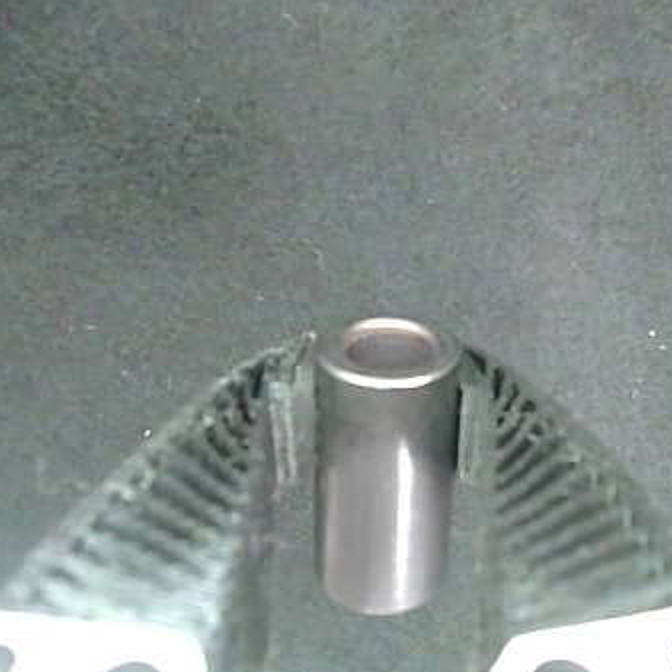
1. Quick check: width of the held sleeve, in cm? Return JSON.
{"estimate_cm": 1.9}
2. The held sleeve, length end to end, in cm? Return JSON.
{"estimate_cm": 4.1}
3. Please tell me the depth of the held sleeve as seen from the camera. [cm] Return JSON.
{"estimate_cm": 12.1}
